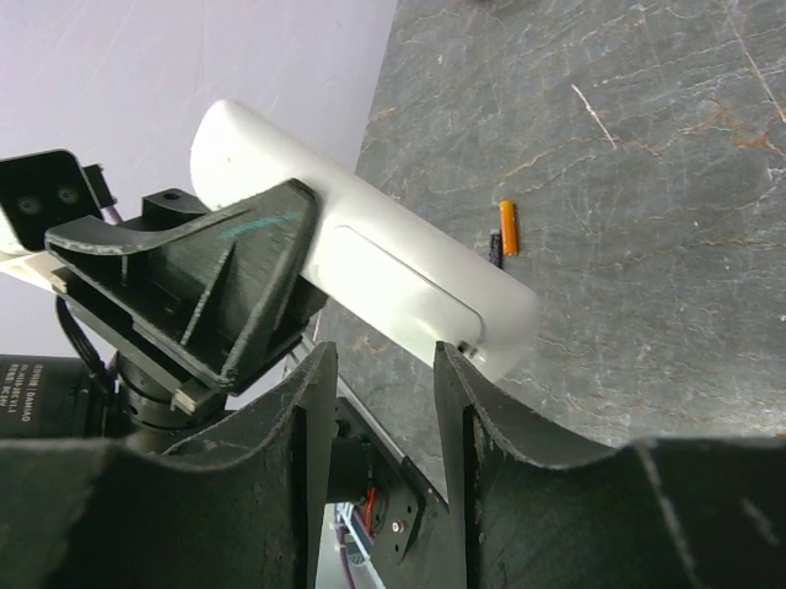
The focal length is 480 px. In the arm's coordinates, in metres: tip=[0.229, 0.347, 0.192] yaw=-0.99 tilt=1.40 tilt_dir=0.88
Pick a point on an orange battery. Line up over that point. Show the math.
Orange battery: at (506, 207)
Spot straight below the gripper: (696, 392)
Gap right in the image ~ -0.103 m
Gap up in the image ~ 0.153 m
Image right, in the arm's axes = (cos(yaw), sin(yaw)) = (cos(-0.99), sin(-0.99)) = (0.549, -0.836)
Image up, in the arm's axes = (-sin(yaw), cos(yaw)) = (0.836, 0.549)
Move = gap right * image right + gap up * image up = -0.103 * (0.549, -0.836) + 0.153 * (0.836, 0.549) = (0.071, 0.170) m
New position = tip + move = (0.229, 0.347) + (0.071, 0.170) = (0.300, 0.517) m
Distance to move = sqrt(0.071**2 + 0.170**2) = 0.184 m
Lined up to begin with (within 0.02 m)? 0.184 >= 0.02, so no
